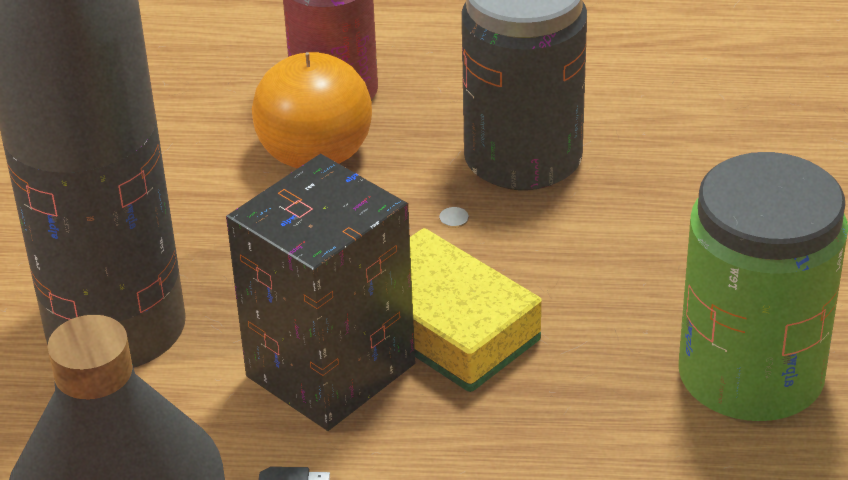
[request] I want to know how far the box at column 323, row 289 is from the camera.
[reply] 1040 mm
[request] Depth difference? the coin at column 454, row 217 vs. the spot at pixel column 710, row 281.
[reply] 202 mm
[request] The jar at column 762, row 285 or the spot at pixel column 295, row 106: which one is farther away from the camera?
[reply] The spot at pixel column 295, row 106
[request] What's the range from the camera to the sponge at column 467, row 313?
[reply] 1131 mm
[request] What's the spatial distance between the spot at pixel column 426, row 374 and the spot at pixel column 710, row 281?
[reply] 192 mm
